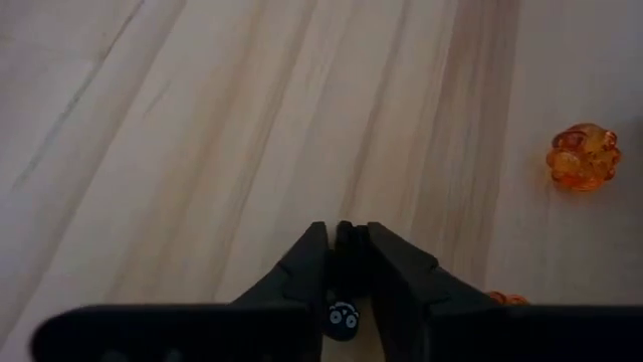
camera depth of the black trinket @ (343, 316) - 89 mm
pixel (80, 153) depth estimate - 105 mm
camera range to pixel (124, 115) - 110 mm
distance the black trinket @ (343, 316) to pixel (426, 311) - 33 mm
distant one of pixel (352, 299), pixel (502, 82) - Pixel (502, 82)
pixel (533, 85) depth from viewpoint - 117 mm
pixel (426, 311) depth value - 61 mm
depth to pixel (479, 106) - 114 mm
